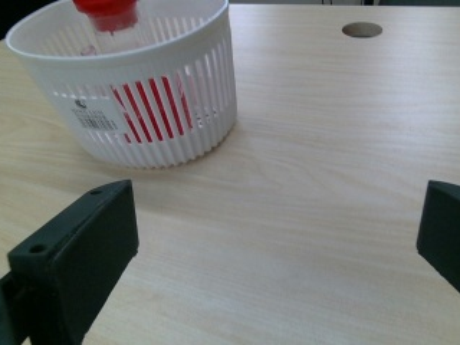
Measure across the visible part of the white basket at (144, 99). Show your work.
True span ≈ 13.7 cm
Opposite edges: (38, 84), (235, 84)
Span in the image = 235 - 38 = 197 px
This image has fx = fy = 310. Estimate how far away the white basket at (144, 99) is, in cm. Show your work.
Depth = focal length * true span / span in the image = 310 * 13.7 / 197 = 21.6 cm
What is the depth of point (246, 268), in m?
0.189
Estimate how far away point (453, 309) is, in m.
0.161
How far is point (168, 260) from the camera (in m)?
0.198
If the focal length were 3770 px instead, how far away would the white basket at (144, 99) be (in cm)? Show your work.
Depth = focal length * true span / span in the image = 3770 * 13.7 / 197 = 262.2 cm
